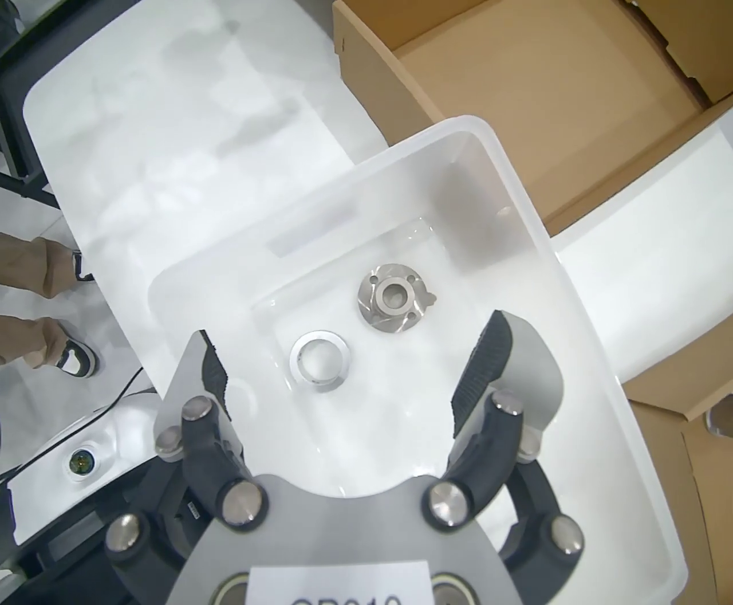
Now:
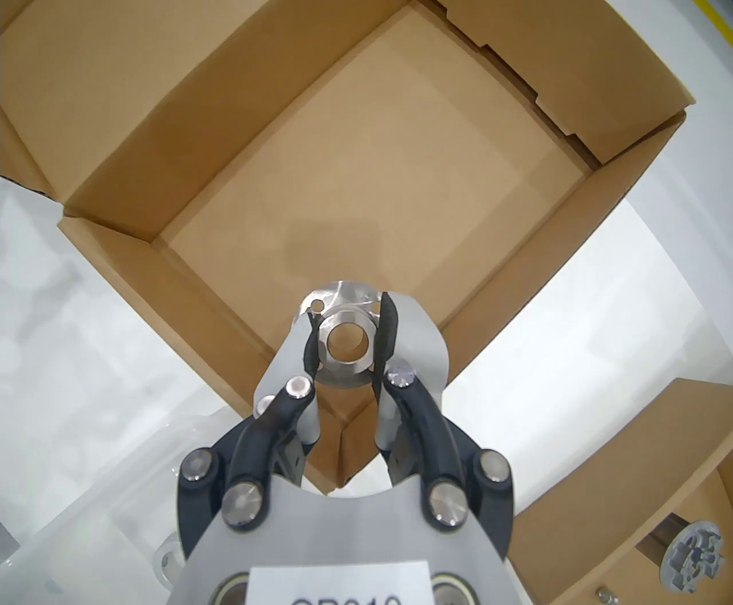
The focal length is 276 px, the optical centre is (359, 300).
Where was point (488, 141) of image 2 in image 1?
[629, 67]
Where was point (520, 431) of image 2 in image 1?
[634, 302]
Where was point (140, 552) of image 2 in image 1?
[269, 350]
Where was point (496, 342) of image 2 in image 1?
[623, 222]
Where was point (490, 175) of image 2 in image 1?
[630, 91]
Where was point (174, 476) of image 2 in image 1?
[325, 278]
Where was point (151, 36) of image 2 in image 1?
out of view
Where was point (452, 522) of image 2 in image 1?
on the gripper
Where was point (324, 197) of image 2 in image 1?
[499, 74]
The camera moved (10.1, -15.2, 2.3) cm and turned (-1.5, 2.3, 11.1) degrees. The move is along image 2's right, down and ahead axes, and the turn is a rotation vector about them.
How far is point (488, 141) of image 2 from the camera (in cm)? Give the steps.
In image 1: (629, 67)
Lens distortion: too large to triangulate
Depth by eye ≈ 20.4 cm
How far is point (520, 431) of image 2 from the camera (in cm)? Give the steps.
In image 1: (634, 302)
Lens distortion: too large to triangulate
Depth by eye ≈ 21.0 cm
